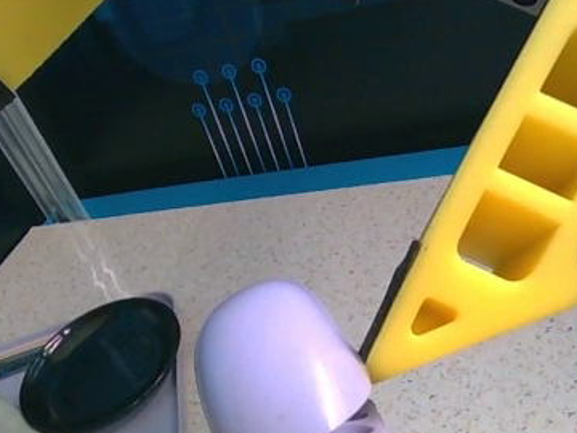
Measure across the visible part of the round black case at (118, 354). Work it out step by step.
Physical span: about 15.0 cm
Edges: (24, 418), (176, 316)
Span in pixels = sqrt((176 - 24)^2 + (418 - 316)^2) = 183 px
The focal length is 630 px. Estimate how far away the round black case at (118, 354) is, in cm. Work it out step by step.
Depth = focal length * physical span / span in pixels = 630 * 15.0 / 183 = 51.6 cm
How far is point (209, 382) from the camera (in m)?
0.077
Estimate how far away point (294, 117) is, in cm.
73.0
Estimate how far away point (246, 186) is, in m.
0.772
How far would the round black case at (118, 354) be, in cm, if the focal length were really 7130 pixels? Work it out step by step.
Depth = focal length * physical span / span in pixels = 7130 * 15.0 / 183 = 584.4 cm
